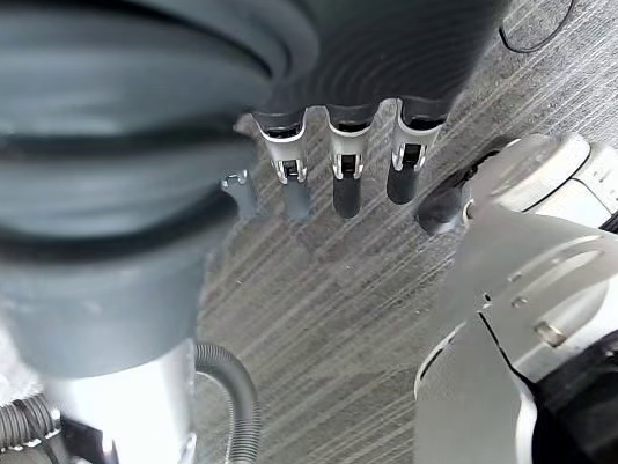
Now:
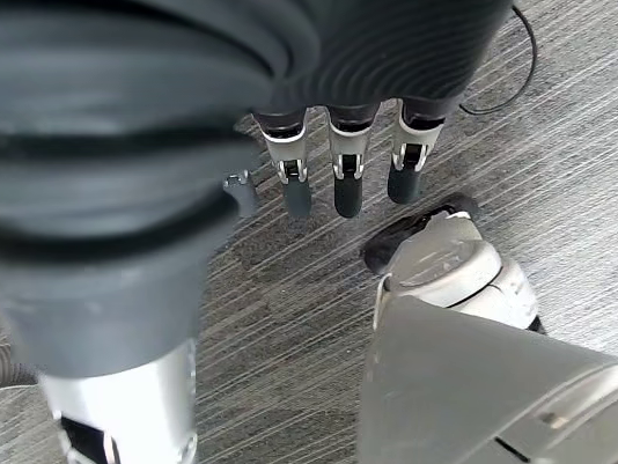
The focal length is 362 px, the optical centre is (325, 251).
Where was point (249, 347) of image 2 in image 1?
[327, 322]
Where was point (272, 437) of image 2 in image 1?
[361, 399]
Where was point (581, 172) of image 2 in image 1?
out of view
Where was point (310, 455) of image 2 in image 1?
[399, 410]
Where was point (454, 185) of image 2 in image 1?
[497, 132]
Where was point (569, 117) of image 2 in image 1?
[610, 35]
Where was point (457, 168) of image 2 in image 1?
[498, 114]
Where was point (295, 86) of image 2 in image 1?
on the gripper
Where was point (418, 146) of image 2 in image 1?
on the gripper
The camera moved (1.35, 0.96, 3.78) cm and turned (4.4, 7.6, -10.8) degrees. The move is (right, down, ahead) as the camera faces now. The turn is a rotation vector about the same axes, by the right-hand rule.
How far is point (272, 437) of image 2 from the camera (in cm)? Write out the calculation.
Same point in image 1: (361, 399)
Lens distortion: small
With the camera's turn undone = (361, 399) rotated by (-4.4, -7.6, 10.8) degrees = (281, 432)
Disparity in x = 281 - 272 = 9 px, too small to triangulate
Estimated depth ~ 66.6 cm
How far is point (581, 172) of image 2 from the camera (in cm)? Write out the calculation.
Same point in image 1: out of view, so can't triangulate
Estimated depth ~ 51.9 cm
